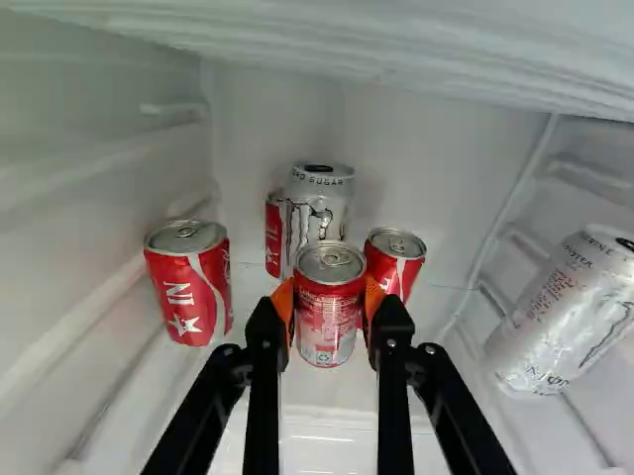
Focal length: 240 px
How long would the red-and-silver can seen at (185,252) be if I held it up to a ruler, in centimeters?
10.8 cm
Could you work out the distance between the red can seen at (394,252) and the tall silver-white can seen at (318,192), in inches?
3.3 in
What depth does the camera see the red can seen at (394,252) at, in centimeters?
20.7 cm
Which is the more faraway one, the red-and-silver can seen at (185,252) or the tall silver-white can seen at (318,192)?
the tall silver-white can
